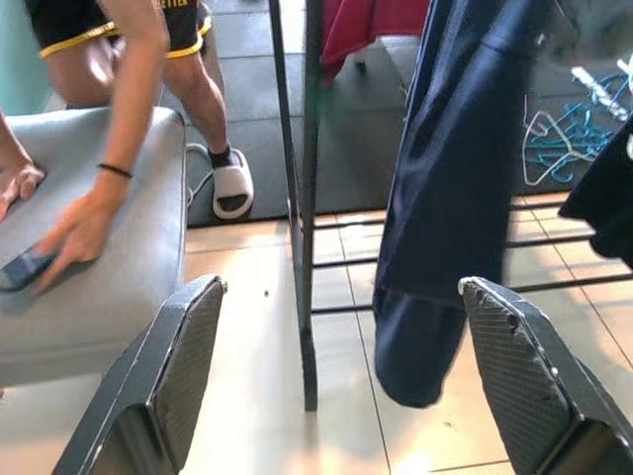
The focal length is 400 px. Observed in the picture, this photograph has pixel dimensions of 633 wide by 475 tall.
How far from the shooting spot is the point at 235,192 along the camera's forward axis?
1122 millimetres

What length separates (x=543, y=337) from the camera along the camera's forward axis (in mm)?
78

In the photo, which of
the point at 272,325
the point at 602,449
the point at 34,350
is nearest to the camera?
the point at 602,449

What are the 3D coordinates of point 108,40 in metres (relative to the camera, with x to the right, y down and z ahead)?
(-0.370, -0.349, 0.700)

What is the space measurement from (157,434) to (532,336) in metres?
0.072

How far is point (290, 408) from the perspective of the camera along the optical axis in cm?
76.6

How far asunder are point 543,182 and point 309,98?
1003 mm

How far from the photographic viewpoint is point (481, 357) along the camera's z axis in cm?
9.9

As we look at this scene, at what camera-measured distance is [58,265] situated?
0.538 meters

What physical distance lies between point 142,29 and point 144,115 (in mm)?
119

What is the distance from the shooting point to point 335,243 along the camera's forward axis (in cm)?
102.8

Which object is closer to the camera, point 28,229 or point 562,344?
point 562,344

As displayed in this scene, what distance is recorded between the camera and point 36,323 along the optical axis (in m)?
0.538

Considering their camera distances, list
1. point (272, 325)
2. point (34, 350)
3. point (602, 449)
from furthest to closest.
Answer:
point (272, 325)
point (34, 350)
point (602, 449)

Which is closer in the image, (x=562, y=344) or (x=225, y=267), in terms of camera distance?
(x=562, y=344)

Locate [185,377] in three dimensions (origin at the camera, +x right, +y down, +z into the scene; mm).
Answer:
(-26, 27, 78)

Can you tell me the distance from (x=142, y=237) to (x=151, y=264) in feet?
0.200

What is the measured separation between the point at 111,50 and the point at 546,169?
1154mm

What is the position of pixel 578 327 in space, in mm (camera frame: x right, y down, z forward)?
(544, 186, 833)

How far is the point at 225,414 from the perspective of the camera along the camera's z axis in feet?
2.509

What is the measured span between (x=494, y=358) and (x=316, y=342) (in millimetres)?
780

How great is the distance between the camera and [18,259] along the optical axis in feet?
1.744

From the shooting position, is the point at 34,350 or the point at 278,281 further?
the point at 278,281
